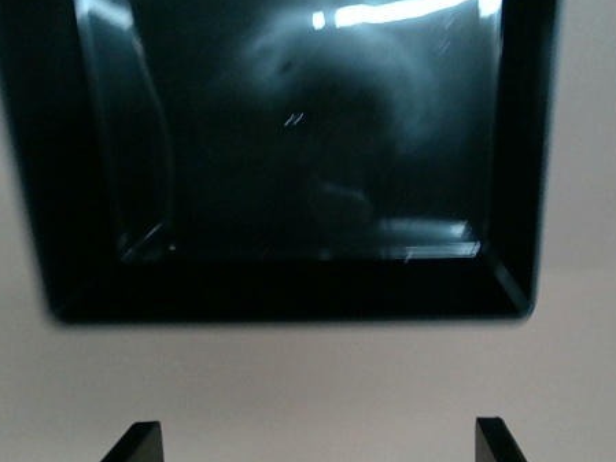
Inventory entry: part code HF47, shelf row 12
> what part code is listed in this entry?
The part code listed is HF47.
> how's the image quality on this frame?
It's soft and a bit blurry, with bright glare reflecting near the top.
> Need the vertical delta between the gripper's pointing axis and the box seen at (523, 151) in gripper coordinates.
up: 93 millimeters
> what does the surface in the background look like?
It's a plain, pale surface with a slightly pinkish-beige tint.
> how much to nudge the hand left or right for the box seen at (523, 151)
right: 127 millimeters
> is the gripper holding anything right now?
No, there's nothing between the two dark fingertips at the bottom edge.
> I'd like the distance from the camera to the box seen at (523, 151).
359 millimeters
